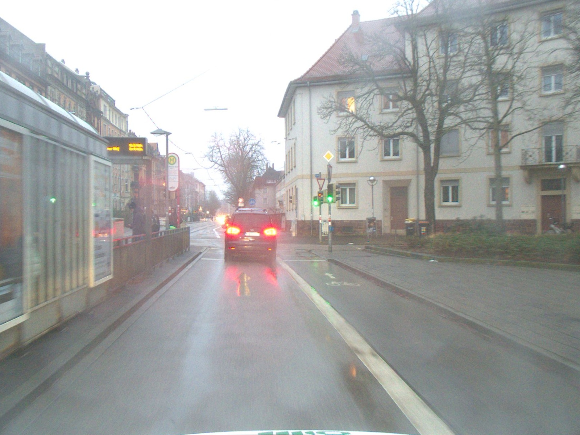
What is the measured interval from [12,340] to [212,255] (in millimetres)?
17859

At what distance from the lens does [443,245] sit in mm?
17903

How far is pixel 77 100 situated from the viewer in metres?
77.9

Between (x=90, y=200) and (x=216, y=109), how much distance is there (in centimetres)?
3371

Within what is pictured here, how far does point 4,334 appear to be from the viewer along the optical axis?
15.4 ft

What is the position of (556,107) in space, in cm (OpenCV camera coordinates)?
(272, -107, 604)

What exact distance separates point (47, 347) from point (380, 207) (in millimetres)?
34433

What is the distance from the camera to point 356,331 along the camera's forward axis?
307 inches

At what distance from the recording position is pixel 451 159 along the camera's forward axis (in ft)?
123

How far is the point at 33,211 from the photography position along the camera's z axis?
6.10 m

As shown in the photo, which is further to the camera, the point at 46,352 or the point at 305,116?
the point at 305,116

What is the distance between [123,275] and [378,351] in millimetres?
5823

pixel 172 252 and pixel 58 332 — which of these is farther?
pixel 172 252

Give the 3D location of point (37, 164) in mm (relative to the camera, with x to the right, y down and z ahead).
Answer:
(-2720, -545, 6231)

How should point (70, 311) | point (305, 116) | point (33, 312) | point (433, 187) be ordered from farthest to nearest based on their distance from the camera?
point (305, 116), point (433, 187), point (70, 311), point (33, 312)

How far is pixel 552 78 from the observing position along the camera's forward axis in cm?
600

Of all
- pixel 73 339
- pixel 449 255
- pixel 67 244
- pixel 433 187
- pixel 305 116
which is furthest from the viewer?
pixel 305 116

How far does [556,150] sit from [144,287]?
813 centimetres

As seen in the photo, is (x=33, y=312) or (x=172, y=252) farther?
(x=172, y=252)

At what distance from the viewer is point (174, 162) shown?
2171 cm

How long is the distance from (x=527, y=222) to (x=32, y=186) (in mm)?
33585

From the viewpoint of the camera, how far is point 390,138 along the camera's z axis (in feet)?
113

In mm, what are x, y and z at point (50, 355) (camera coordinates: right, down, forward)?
(-2471, 1354, 5979)
